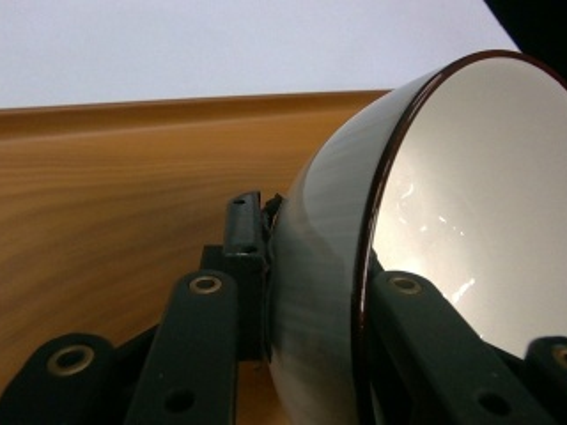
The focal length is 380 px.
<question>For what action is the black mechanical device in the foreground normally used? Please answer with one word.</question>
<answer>Gripping</answer>
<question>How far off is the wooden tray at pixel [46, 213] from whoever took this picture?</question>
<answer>14.4 cm.</answer>
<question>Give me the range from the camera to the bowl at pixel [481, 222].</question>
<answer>17.9 cm.</answer>
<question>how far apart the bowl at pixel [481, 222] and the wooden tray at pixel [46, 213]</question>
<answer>18.5 cm.</answer>
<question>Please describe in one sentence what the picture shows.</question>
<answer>A black gripper has its jaws on either side of the wall of a tilted bowl with a pale interior and a dark brown rim, in front of a brown wood-grained surface and a pale background.</answer>
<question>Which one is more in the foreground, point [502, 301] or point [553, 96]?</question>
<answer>Point [553, 96].</answer>
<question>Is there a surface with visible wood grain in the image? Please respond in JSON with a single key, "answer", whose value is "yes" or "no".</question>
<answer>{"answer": "yes"}</answer>
